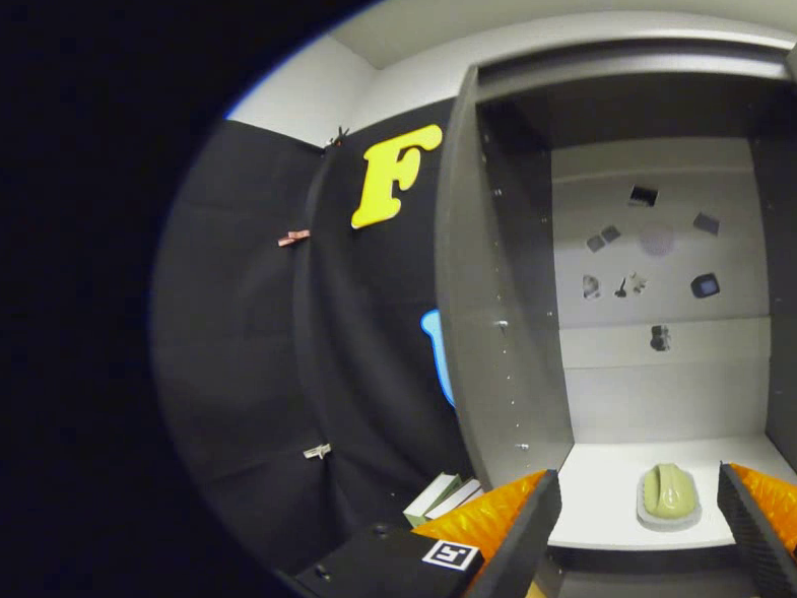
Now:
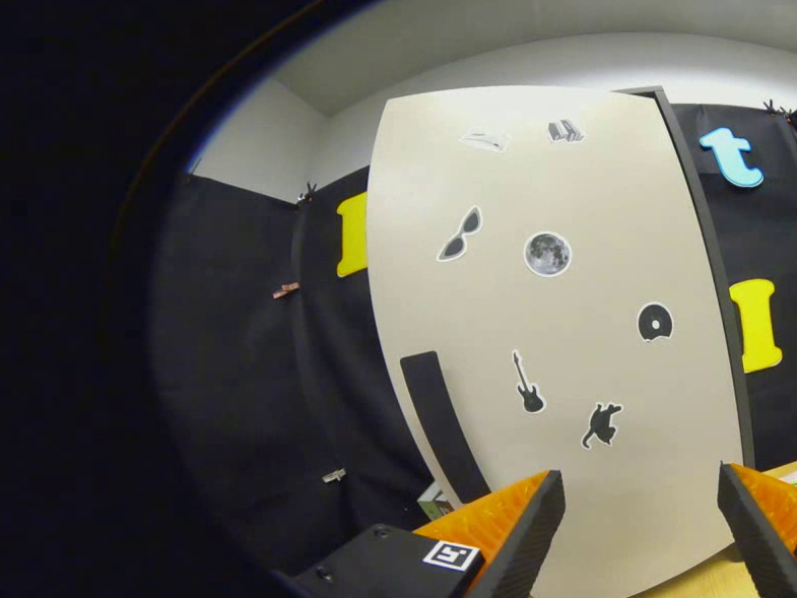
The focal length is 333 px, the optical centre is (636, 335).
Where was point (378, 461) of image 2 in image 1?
[366, 438]
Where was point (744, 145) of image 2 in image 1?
out of view
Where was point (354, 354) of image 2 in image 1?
[355, 319]
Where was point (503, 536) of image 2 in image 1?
on the gripper
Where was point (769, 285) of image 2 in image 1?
out of view
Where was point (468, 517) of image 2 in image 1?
on the gripper
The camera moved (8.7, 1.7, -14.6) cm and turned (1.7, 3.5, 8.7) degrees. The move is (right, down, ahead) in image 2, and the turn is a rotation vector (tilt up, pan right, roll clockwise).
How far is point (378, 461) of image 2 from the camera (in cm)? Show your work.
Same point in image 1: (366, 438)
Lens distortion: too large to triangulate
Depth by eye ≈ 72.6 cm
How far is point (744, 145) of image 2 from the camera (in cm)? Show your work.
Same point in image 1: out of view, so can't triangulate
Depth by eye ≈ 94.4 cm
